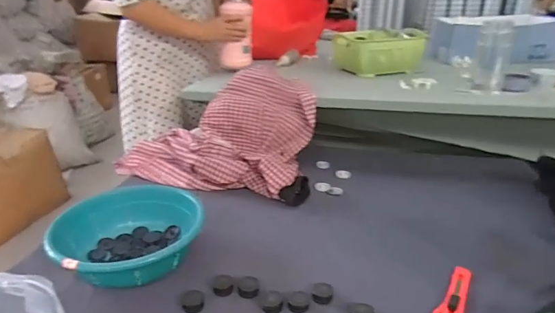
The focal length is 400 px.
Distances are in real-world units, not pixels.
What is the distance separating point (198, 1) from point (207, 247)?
34.75 inches

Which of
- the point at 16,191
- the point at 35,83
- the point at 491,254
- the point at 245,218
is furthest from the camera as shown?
the point at 35,83

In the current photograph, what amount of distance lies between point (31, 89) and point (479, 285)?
2.29 m

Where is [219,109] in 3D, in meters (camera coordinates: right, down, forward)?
(-0.146, -0.115, 1.009)

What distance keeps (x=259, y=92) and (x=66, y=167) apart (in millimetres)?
1706

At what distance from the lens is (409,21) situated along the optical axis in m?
2.31

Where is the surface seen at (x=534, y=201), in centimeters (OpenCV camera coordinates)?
(53.9, 9.7, 87.7)

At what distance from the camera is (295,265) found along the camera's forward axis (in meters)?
0.69

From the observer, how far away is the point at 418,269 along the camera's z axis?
685mm

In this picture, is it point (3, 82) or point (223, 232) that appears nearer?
point (223, 232)

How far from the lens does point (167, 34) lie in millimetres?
1282

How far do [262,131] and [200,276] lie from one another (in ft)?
1.41

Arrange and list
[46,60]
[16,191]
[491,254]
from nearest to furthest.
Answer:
[491,254]
[16,191]
[46,60]

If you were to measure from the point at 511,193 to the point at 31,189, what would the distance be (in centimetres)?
179.1

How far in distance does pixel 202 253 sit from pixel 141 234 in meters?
0.15

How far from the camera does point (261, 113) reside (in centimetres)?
100.7

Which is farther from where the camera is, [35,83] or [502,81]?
[35,83]

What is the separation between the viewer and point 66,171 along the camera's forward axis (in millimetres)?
2290

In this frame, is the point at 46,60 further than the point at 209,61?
Yes

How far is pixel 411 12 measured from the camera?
229.7cm

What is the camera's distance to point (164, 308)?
1.973 ft

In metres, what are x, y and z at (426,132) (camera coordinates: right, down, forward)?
(0.381, -0.060, 1.073)

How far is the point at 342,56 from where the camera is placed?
4.102 feet
